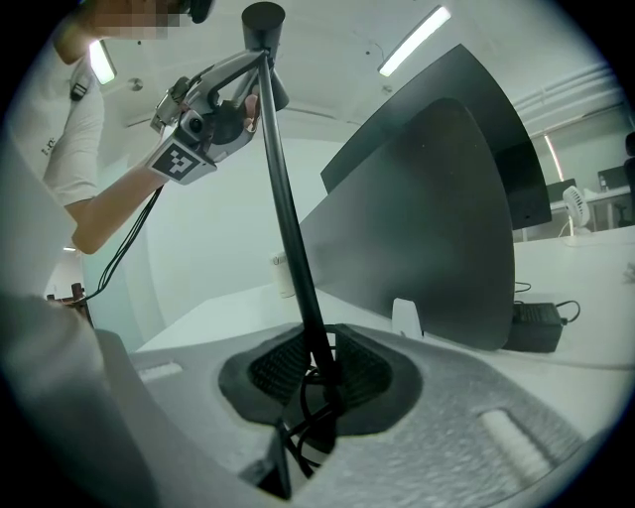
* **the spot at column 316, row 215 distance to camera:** 39cm
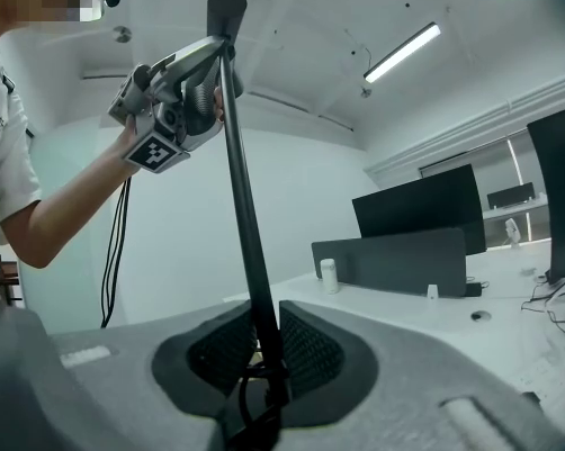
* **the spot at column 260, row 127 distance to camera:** 218cm
